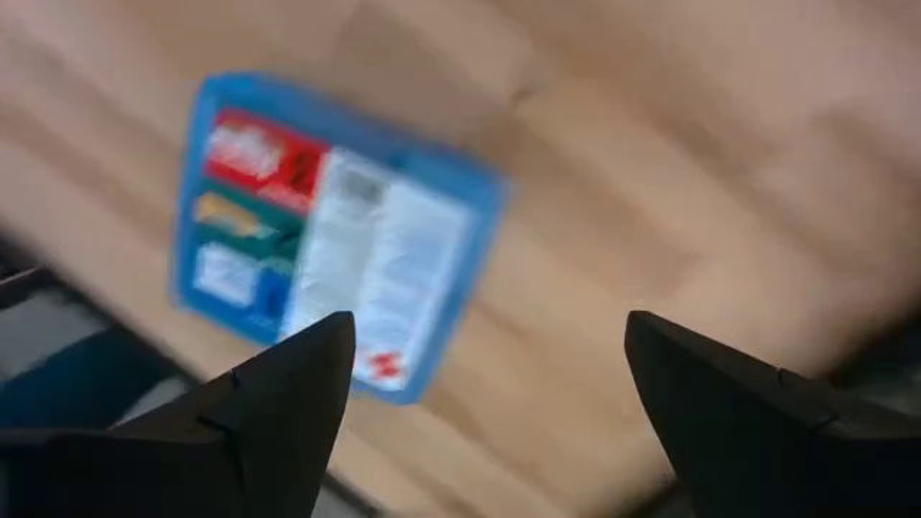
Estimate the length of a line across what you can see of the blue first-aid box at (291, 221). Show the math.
True span ≈ 15.4 cm
Edges: (183, 176), (469, 296)
Span in pixels = sqrt((469 - 183)^2 + (296 - 176)^2) = 310 px
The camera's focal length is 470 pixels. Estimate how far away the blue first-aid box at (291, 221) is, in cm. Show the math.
Depth = focal length * true span / span in pixels = 470 * 15.4 / 310 = 23.3 cm
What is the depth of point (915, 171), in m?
0.205
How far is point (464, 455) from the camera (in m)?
0.308
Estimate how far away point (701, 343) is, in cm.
8.7
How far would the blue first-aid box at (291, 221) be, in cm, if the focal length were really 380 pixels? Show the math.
Depth = focal length * true span / span in pixels = 380 * 15.4 / 310 = 18.9 cm
